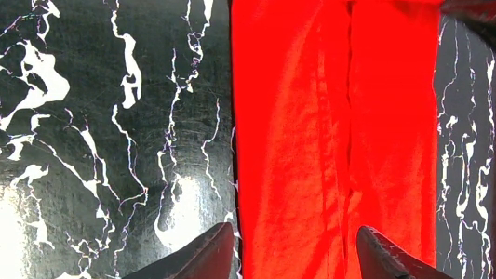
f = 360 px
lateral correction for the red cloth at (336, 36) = Right: 3.5 cm.
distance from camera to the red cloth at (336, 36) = 33.7 cm.
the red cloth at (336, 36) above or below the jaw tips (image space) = Above.
